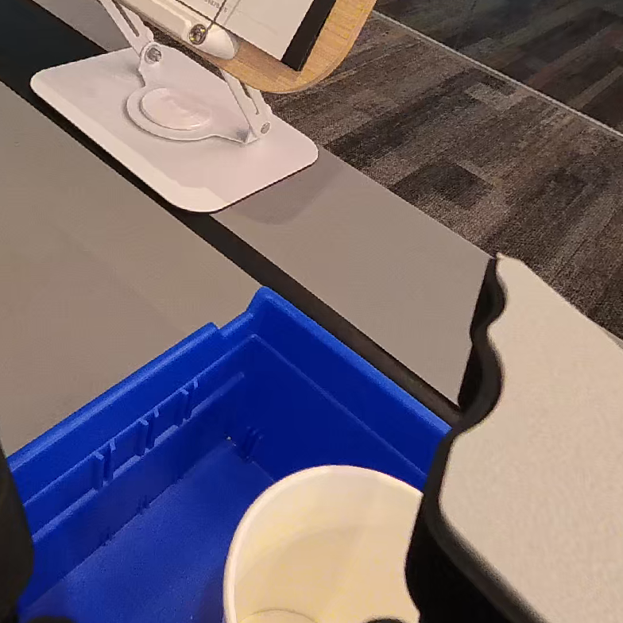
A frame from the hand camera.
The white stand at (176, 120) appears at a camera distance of 0.523 m.
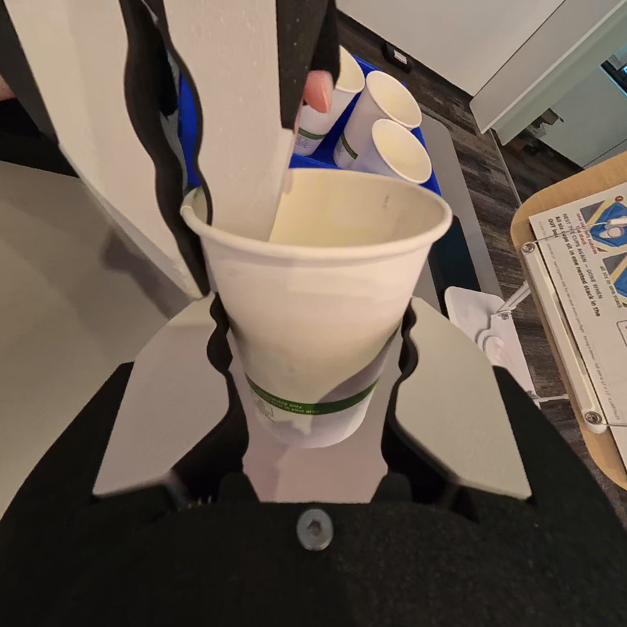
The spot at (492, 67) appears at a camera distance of 2.755 m.
